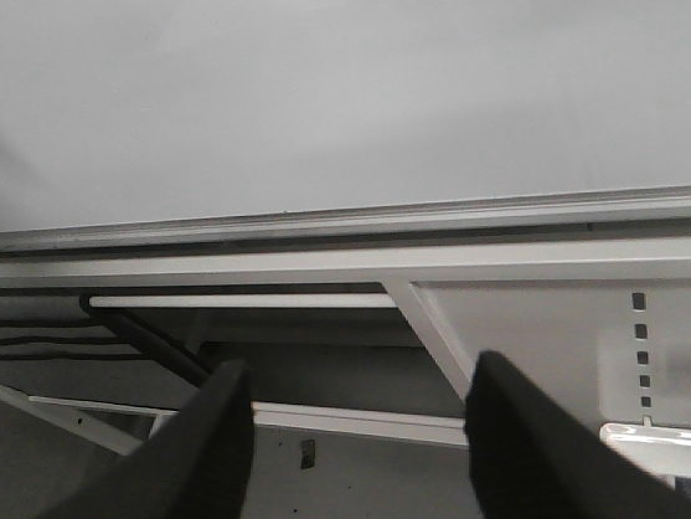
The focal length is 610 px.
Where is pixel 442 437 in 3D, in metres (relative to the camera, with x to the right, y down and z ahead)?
(0.105, 0.192, 0.665)

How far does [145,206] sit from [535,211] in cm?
23.0

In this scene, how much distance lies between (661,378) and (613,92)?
1.038ft

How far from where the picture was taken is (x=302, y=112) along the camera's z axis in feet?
0.89

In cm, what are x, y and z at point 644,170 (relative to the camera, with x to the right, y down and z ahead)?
(12.8, -3.8, 25.7)

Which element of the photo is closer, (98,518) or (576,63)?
(98,518)

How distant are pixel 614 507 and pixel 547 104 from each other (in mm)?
200

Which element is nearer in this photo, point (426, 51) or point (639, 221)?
point (426, 51)

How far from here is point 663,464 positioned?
54.0 cm

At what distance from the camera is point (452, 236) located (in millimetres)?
357

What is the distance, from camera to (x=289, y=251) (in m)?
0.41

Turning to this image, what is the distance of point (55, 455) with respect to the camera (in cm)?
119.4

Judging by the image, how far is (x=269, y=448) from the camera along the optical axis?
4.162ft

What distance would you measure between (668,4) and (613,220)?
0.11 metres

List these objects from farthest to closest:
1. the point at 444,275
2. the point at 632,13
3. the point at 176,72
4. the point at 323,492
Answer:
the point at 323,492 → the point at 444,275 → the point at 176,72 → the point at 632,13

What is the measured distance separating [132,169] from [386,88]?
0.545 feet

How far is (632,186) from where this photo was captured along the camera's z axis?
267 millimetres

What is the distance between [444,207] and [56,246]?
0.29 metres

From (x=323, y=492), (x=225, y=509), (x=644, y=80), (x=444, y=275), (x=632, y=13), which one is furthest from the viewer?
(x=323, y=492)

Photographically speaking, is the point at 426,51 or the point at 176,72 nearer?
the point at 426,51

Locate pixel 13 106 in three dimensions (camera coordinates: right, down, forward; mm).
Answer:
(-170, -79, 316)

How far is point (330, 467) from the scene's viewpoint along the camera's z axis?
1.19 metres

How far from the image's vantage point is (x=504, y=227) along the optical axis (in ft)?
1.09
